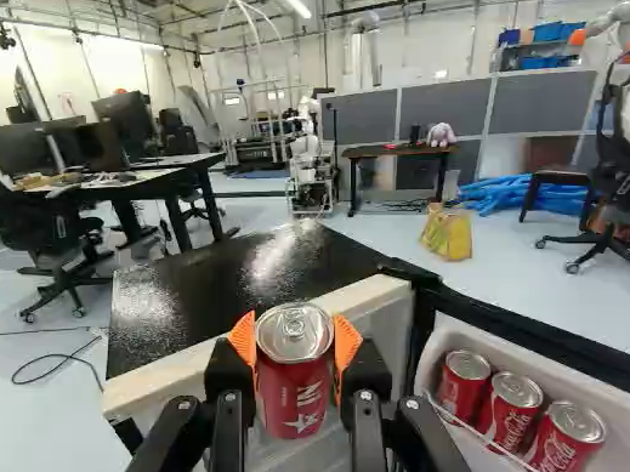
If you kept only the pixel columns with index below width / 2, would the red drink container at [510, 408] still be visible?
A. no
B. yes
A
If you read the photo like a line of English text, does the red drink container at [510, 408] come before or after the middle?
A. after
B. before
A
